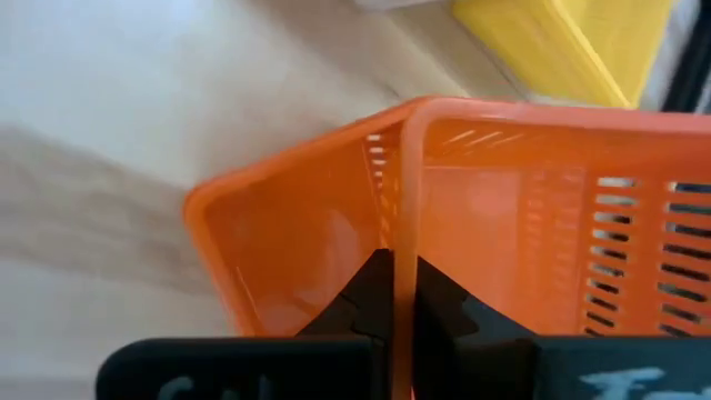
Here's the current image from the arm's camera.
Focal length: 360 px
Estimate depth: pixel <302, 140>. A rough figure will do.

20 cm

What depth would a depth sensor at the camera report for pixel <419, 89>? A rough figure will do.

24 cm

I want to know how far pixel <54, 369> is from the camera. A rough figure will do.

15 cm

Depth reading at pixel <501, 17>? A rough figure will do.

20 cm

